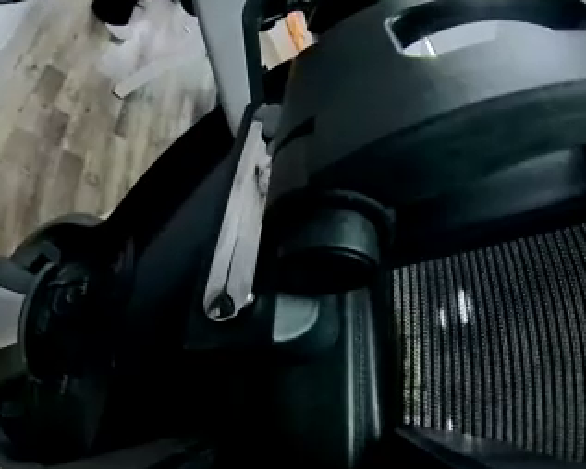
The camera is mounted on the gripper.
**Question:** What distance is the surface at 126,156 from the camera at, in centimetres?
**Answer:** Around 149.1 centimetres

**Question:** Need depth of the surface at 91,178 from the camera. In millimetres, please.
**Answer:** Around 1254 millimetres

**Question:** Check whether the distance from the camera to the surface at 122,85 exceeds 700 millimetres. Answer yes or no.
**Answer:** Yes

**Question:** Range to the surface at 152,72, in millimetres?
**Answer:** Around 1405 millimetres

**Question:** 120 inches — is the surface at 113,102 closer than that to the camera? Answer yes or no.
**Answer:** Yes

